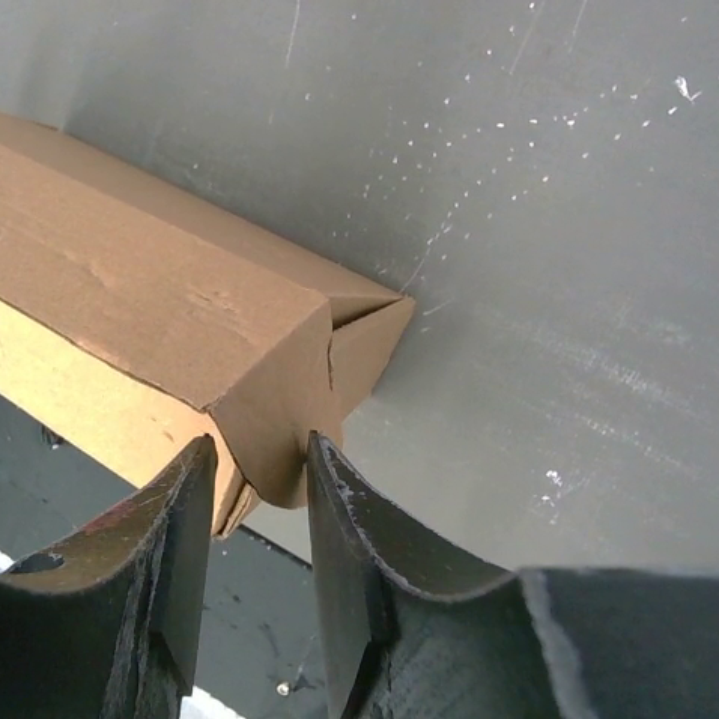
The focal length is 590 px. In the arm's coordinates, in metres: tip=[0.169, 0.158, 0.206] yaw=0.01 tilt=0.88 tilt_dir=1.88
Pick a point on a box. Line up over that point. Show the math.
Box: at (130, 312)
Spot straight below the gripper: (260, 446)
Error right in the picture ≈ -0.037 m
Error up in the picture ≈ 0.033 m
Picture right, in the arm's axes = (cos(yaw), sin(yaw)) = (cos(0.01), sin(0.01)) = (1.000, 0.010)
Picture up, in the arm's axes = (-sin(yaw), cos(yaw)) = (-0.010, 1.000)
Move = error right × picture right + error up × picture up = -0.037 × (1.000, 0.010) + 0.033 × (-0.010, 1.000) = (-0.037, 0.033) m
New position = tip + move = (0.169, 0.158) + (-0.037, 0.033) = (0.132, 0.191) m
Distance to move = √((-0.037)² + 0.033²) = 0.050 m
Already lined up (within 0.02 m)? 0.050 ≥ 0.02, so no
